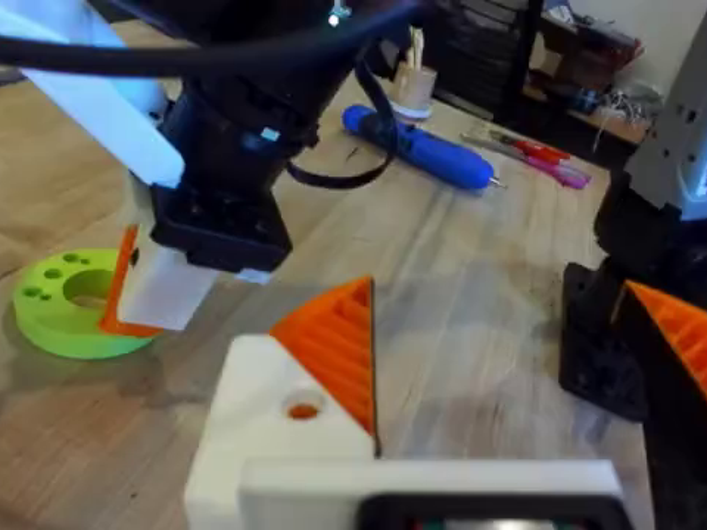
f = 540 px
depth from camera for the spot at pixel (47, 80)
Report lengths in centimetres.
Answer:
18.3 centimetres.
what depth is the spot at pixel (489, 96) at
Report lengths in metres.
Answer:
1.667 metres.
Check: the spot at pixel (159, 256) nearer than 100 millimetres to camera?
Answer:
Nope.
